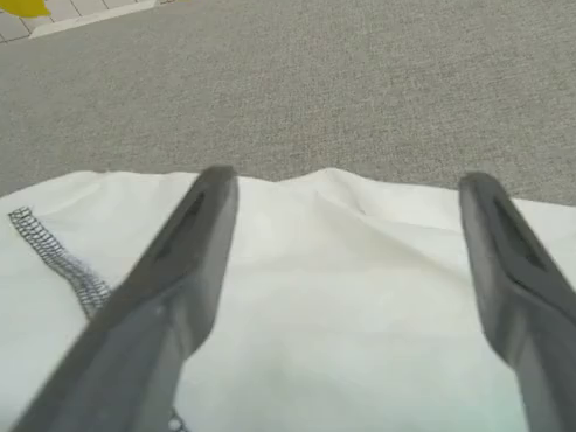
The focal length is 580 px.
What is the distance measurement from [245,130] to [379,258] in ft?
0.328

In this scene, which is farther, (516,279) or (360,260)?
(360,260)

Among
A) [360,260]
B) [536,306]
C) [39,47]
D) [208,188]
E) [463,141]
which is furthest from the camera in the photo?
[39,47]

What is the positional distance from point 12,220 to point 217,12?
0.167 metres

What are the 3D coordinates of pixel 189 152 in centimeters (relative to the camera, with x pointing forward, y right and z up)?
(23.3, -3.9, 2.6)

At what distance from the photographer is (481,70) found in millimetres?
216

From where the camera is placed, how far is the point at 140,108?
0.267m

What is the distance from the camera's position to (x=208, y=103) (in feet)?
0.832

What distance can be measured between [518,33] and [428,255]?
13.2 centimetres

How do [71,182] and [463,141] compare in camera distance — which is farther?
[71,182]

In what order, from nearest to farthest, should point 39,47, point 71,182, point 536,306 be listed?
point 536,306 < point 71,182 < point 39,47

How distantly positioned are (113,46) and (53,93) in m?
0.047

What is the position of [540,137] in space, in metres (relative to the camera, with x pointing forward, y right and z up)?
(0.186, 0.085, 0.026)

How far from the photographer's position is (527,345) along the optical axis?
7.7cm

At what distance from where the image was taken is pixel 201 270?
0.287ft

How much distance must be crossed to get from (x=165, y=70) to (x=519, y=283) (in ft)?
0.785

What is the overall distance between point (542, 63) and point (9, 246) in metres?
0.205

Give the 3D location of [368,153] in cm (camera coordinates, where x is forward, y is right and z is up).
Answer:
(20.3, 2.9, 2.2)

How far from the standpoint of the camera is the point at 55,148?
10.37 inches

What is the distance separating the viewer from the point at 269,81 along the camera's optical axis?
25.2cm

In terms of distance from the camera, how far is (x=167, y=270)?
0.085 metres

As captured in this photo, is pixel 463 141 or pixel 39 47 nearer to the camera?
pixel 463 141

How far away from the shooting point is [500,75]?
21.1 centimetres
